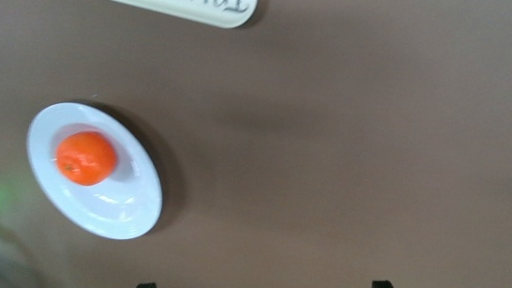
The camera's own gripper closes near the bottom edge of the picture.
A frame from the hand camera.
Operator: For alignment with the orange, how should the TCP move across and up or down in its own frame? [inches]
Robot: Centering the claw on the orange means moving it 10.1 inches to the left and 0.8 inches up.
Operator: Quick one: depth of the orange? [inches]
Robot: The orange has a depth from the camera of 19.0 inches.
